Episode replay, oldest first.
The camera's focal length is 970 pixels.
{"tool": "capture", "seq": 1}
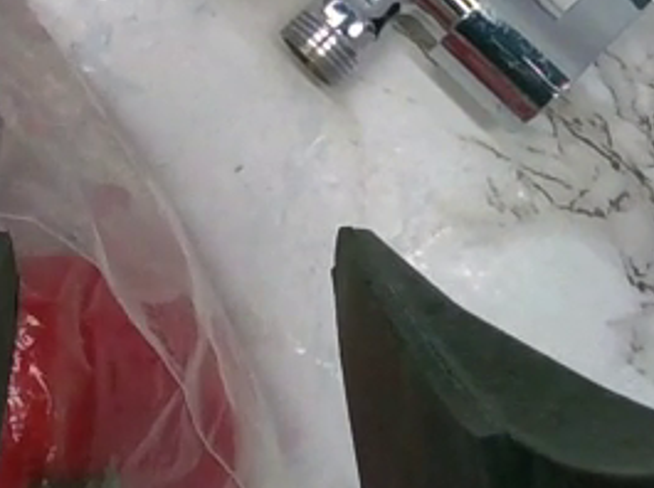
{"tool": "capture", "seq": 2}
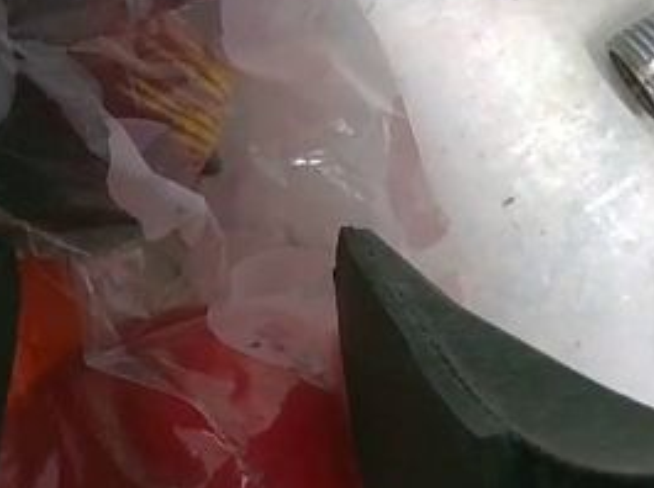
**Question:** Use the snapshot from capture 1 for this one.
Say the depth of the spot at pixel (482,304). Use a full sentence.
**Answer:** From the lens, the spot at pixel (482,304) is about 25.9 cm away.

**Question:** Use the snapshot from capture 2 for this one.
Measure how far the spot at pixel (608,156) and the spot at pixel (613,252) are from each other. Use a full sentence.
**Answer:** Taking depth into account, the spot at pixel (608,156) and the spot at pixel (613,252) are 1.9 cm apart.

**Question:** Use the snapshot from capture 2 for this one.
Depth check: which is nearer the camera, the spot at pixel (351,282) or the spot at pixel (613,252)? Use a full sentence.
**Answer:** Comparing the spot at pixel (351,282) and the spot at pixel (613,252), the smaller distance from the camera belongs to the spot at pixel (351,282).

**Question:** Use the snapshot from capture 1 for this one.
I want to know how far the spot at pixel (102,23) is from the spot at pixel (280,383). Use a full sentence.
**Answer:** The spot at pixel (280,383) lies at a distance from the spot at pixel (102,23) of about 10.3 cm.

